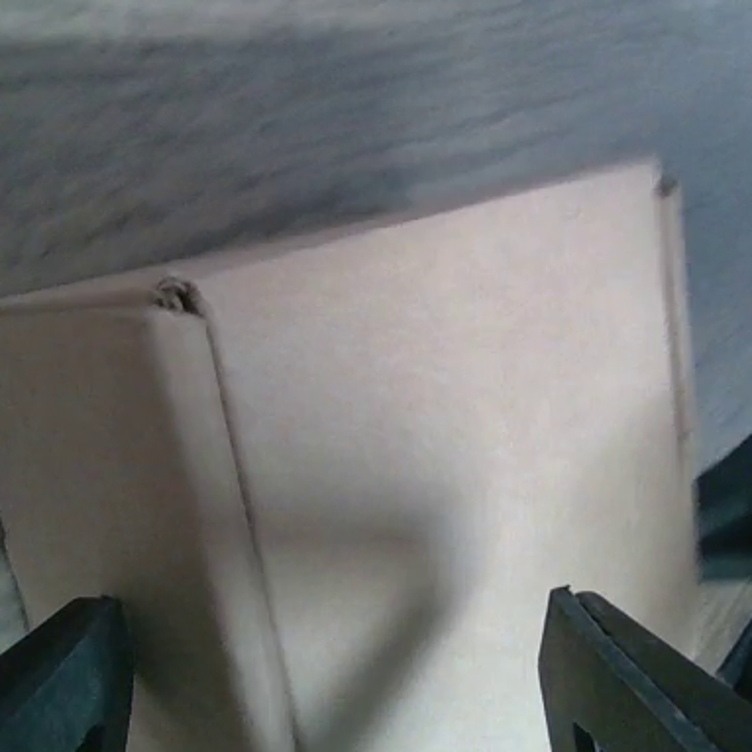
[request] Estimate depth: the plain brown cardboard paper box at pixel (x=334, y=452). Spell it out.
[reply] Nine centimetres
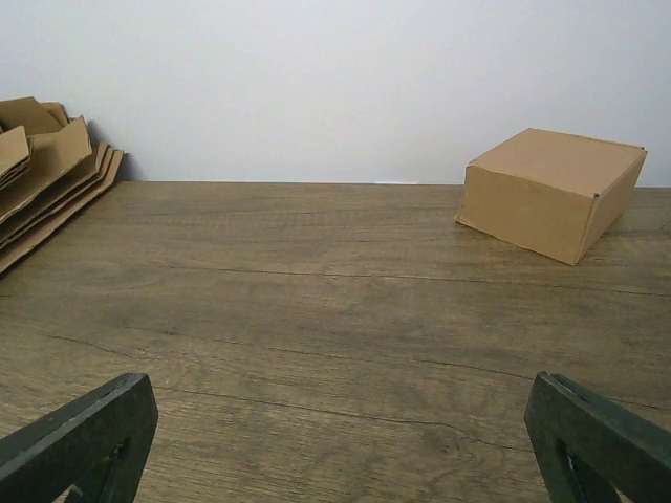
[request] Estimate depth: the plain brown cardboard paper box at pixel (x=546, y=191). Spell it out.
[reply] Thirty centimetres
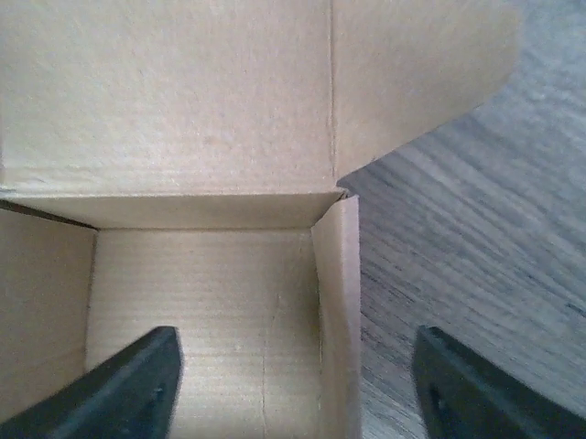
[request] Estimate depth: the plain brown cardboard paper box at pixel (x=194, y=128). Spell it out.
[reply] Ten centimetres
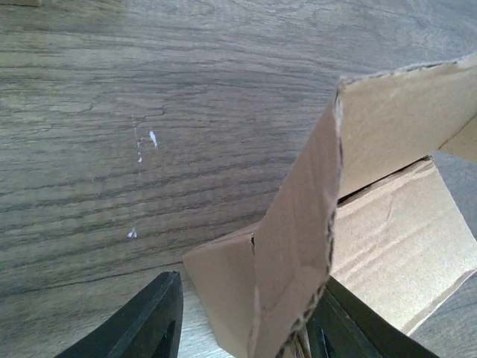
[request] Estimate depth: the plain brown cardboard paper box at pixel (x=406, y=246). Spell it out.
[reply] Twelve centimetres
